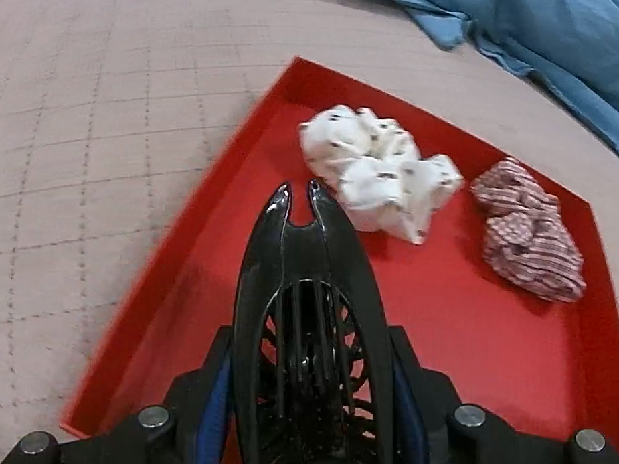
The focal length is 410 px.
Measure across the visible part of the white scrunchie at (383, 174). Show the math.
Real size ~ 8.1 cm
Opposite edges: (301, 124), (433, 214)
Apparent size = sqrt((433 - 301)**2 + (214 - 124)**2) = 160 px
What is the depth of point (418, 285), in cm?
20.2
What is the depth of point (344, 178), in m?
0.19
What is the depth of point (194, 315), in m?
0.15
